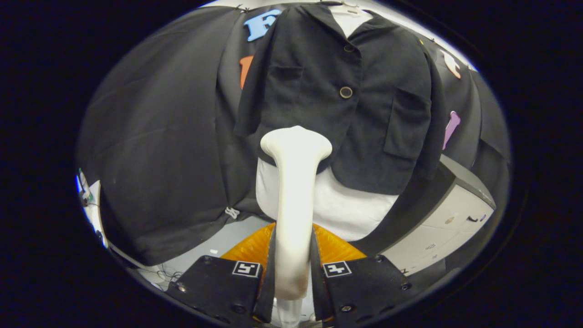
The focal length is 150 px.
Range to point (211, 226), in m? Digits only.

0.576

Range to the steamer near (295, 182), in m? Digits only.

0.142

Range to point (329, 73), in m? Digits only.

0.156

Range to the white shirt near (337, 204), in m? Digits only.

0.213

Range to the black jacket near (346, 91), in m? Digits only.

0.161

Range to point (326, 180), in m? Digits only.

0.211

